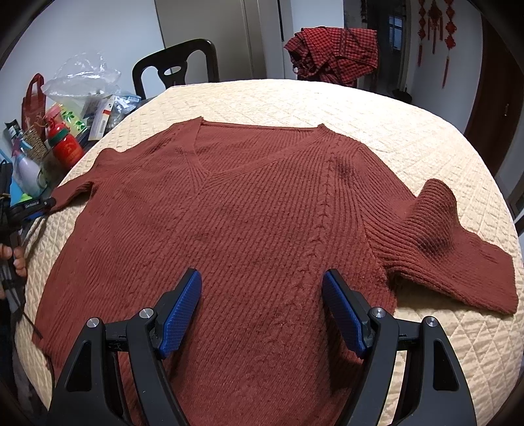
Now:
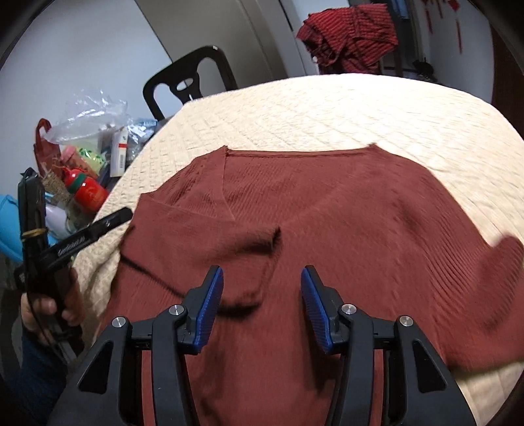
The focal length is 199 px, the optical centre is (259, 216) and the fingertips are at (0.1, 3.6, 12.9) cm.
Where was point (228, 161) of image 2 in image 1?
[201, 128]
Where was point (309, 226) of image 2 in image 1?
[260, 169]
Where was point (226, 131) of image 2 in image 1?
[203, 110]
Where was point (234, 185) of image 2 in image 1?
[204, 143]
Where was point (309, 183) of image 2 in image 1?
[265, 144]
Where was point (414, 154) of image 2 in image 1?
[357, 138]
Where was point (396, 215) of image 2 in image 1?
[331, 166]
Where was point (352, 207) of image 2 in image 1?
[296, 159]
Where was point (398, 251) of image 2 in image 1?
[331, 187]
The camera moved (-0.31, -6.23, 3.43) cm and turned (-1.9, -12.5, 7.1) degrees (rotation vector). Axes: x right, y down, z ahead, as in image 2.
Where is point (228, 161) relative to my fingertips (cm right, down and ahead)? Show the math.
In image 1: (201, 128)
Lens distortion: too large to triangulate
Estimated depth: about 23.9 cm
Right of the camera: about -3.9 cm
Down from the camera: about -6.9 cm
Offset = (right, down, depth) - fingertips = (-3.9, -6.9, 23.9) - (0.1, 3.6, 12.9) = (-4.0, -10.5, 11.0) cm
Between the fingers? no
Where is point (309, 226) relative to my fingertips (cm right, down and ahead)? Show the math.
In image 1: (260, 169)
Lens distortion: small
Without the rotation = (260, 169) rotated by (1.9, 12.5, -7.1) degrees = (298, 158)
Shift in y = 158 - 226 = -68 px
Pixels from centre = 158 - 216 = -58 px
Depth = (focal length * move down - pixels from centre * move ahead) / shift = (199 * (-6.23) - (-58) * 3.43) / (-68) = (-1239.77 - (-198.94)) / (-68) = -1040.83 / (-68) = 15.3 cm
Right of the camera = (x - centre x) * depth / focal length = (309 - 259) * 15.3 / 199 = 3.8 cm
Down from the camera = (y - centre y) * depth / focal length = (226 - 216) * 15.3 / 199 = 0.8 cm
Offset = (right, down, depth) - fingertips = (3.8, 0.8, 15.3) - (0.1, 3.6, 12.9) = (3.7, -2.8, 2.4) cm
Between the fingers? no
